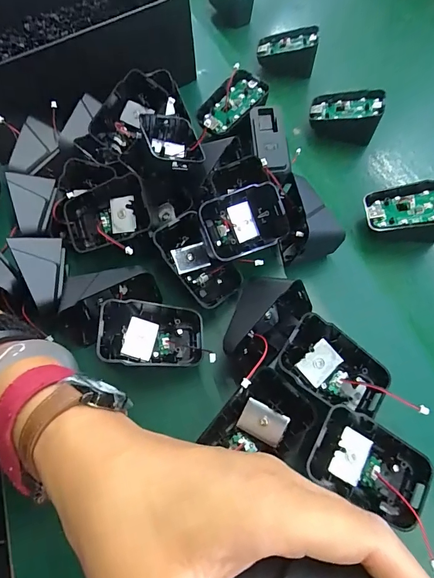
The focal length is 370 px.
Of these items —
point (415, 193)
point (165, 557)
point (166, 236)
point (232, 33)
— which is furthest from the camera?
point (232, 33)

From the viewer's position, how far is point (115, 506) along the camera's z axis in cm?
12.7

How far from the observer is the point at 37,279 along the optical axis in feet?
0.838

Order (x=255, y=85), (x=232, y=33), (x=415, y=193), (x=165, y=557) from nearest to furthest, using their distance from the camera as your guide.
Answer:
(x=165, y=557), (x=415, y=193), (x=255, y=85), (x=232, y=33)

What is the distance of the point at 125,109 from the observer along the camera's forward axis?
0.325 m

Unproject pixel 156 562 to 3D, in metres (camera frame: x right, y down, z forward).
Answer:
(-0.019, 0.087, 0.116)

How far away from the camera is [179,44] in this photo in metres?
0.360

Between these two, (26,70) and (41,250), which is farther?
(26,70)

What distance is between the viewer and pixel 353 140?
0.372m

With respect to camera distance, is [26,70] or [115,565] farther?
[26,70]

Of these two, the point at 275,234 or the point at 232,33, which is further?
the point at 232,33

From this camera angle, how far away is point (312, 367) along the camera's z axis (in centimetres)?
23.8

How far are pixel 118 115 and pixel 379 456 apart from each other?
335 mm

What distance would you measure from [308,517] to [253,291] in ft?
0.491

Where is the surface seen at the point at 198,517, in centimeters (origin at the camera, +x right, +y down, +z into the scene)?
(-0.6, 7.5, 12.0)

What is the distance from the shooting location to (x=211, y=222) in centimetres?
26.4

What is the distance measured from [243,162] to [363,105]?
158 millimetres

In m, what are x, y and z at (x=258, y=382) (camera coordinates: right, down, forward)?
(0.025, 0.056, 0.219)

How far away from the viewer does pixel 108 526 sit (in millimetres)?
123

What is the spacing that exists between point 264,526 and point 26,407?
0.115 m

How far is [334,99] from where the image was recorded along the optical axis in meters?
0.372

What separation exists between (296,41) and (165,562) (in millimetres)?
487

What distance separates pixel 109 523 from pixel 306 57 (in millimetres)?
466
